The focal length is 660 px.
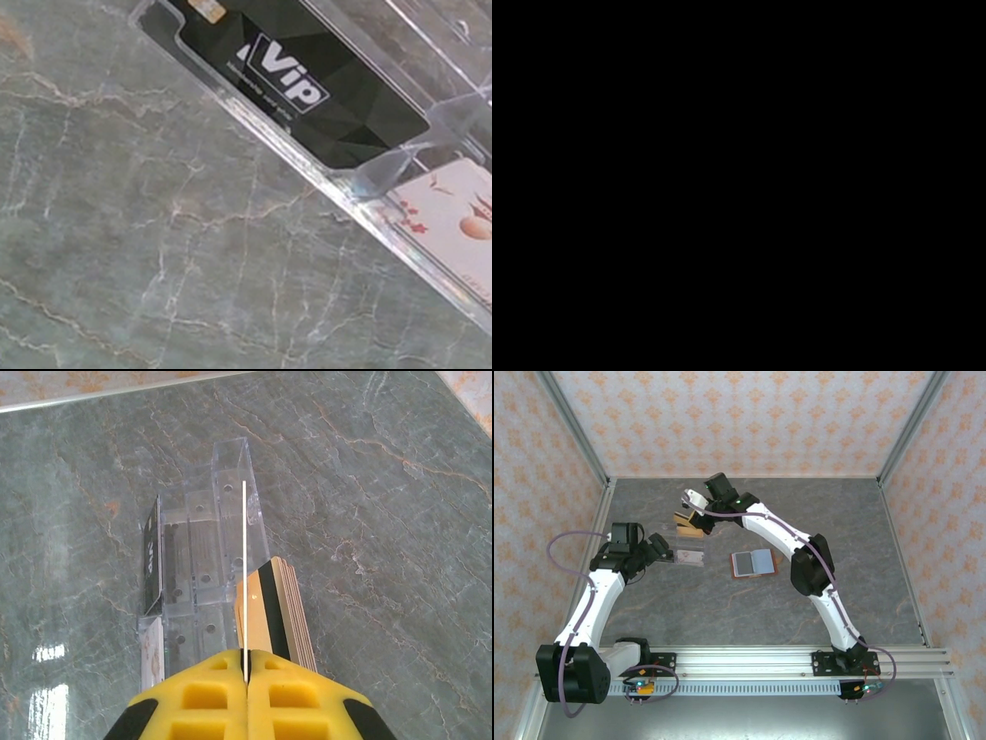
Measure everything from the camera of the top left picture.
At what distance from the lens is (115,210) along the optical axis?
0.735 feet

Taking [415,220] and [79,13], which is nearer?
[79,13]

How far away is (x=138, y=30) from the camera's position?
0.222 metres

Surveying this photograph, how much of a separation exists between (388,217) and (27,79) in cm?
13.4

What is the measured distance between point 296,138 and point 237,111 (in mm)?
23

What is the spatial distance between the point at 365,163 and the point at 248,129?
1.68 inches

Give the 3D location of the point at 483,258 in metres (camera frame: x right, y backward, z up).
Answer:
(0.086, -0.237, -0.027)

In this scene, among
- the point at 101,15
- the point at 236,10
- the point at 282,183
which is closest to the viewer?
the point at 236,10

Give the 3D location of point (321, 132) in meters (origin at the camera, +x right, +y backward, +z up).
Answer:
(0.026, -0.223, 0.018)

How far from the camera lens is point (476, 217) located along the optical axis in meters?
0.222

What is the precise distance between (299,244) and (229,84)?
0.064 metres

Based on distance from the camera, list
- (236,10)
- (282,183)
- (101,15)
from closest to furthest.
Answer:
(236,10) < (101,15) < (282,183)

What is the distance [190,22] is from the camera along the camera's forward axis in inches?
8.19

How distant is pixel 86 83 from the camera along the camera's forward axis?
21.8cm

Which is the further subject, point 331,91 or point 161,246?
point 161,246

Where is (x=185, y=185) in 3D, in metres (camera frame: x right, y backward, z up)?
(-0.020, -0.230, 0.000)

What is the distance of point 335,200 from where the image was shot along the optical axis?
0.247 meters

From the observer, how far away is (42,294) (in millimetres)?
219

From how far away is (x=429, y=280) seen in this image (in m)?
0.260

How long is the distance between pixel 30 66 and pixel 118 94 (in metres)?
0.028

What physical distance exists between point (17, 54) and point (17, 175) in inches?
1.50

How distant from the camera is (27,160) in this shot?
21.5 centimetres
